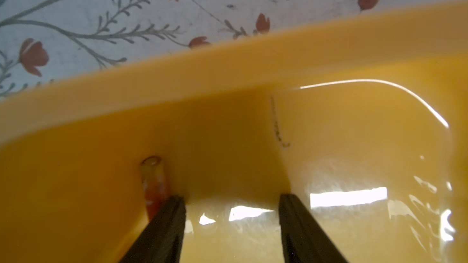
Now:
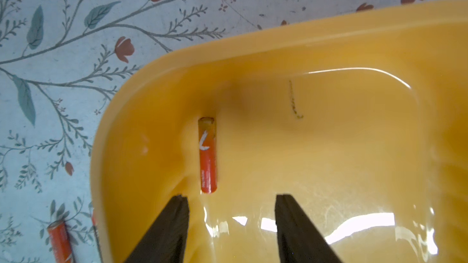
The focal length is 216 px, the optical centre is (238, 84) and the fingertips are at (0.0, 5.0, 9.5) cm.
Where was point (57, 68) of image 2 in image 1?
out of view
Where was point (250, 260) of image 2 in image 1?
out of view
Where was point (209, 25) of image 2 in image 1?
[155, 20]
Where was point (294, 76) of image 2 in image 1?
[278, 92]
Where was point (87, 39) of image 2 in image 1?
out of view
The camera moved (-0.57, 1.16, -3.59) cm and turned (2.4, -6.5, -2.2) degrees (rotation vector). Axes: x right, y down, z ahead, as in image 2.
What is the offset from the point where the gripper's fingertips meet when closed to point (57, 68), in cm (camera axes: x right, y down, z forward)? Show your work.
Match in image 1: out of view, so can't triangulate
Depth by eye ~ 16.0 cm
Right of the camera = (x - centre x) * depth / focal length = (57 - 238) * 16.0 / 216 = -13.4 cm
Down from the camera = (y - centre y) * depth / focal length = (68 - 84) * 16.0 / 216 = -1.2 cm
Offset = (right, down, depth) - fingertips = (-13.4, -1.2, 16.0) - (0.0, 5.0, 9.5) = (-13.4, -6.2, 6.5) cm
If I closed now, would that point be between the fingertips? no
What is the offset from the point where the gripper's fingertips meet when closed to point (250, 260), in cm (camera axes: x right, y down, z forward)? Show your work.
Match in image 1: out of view, so can't triangulate
Depth by eye ~ 13.6 cm
Right of the camera ~ 0.9 cm
Down from the camera ~ 10.4 cm
Offset = (right, down, depth) - fingertips = (0.9, 10.4, 13.6) - (0.0, 5.0, 9.5) = (0.9, 5.4, 4.1) cm
If I closed now, would that point be between the fingertips? no
